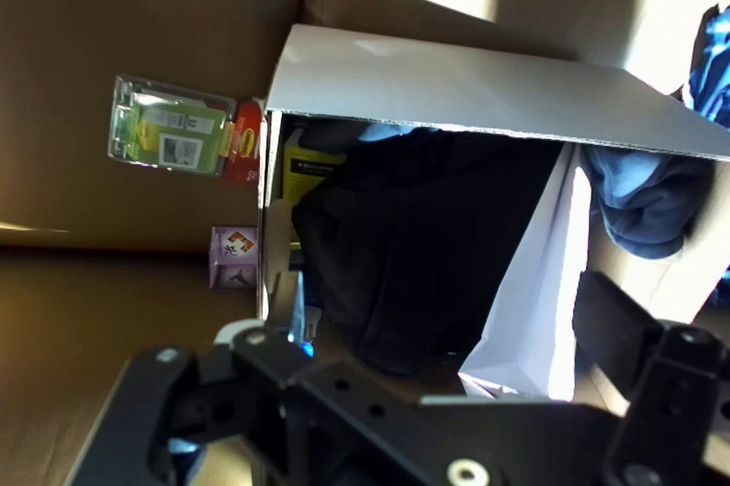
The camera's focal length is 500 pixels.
(1) The box at pixel (232, 256) is how far from the camera? Give it in inches. Number only.
Solution: 25.4
(2) Determine the distance from the box at pixel (232, 256) to the green packet at pixel (171, 125). Give it in inches. Number only.
Solution: 7.1
(3) How far should the jaws open to grab the green packet? Give it in inches. Number only.
Solution: 3.5
